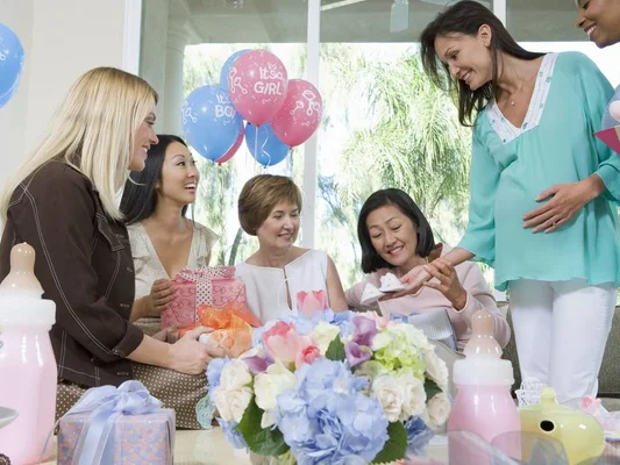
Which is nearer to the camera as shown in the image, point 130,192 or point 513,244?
point 513,244

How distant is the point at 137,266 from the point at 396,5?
257cm

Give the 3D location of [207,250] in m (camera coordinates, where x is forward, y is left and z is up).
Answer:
(2.94, 0.40, -0.07)

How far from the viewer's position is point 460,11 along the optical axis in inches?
83.0

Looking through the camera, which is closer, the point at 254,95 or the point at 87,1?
the point at 254,95

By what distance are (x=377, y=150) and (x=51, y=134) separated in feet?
8.73

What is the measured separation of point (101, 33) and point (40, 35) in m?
0.35

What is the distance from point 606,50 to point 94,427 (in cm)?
399

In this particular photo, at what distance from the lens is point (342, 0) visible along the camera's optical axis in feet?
14.7

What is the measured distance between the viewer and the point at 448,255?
2.23 m

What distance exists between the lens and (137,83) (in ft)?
6.51

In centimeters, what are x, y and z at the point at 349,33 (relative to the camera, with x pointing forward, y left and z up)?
(443, -23, 116)

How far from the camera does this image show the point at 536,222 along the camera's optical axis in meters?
1.93

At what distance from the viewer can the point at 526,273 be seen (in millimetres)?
1946

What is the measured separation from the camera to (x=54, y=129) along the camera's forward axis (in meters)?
1.84

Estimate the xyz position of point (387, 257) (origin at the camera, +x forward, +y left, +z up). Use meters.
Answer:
(2.74, -0.28, -0.09)

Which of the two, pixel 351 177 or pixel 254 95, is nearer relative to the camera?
pixel 254 95

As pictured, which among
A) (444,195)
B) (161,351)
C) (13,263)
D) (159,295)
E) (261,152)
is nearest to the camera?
(13,263)

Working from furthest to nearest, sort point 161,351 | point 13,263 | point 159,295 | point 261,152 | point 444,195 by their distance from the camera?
point 444,195 → point 261,152 → point 159,295 → point 161,351 → point 13,263

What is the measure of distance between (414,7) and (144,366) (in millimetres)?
3251

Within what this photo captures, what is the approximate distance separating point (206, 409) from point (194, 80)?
329 cm

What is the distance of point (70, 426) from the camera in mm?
1080

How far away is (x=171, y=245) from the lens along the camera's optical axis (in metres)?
2.83
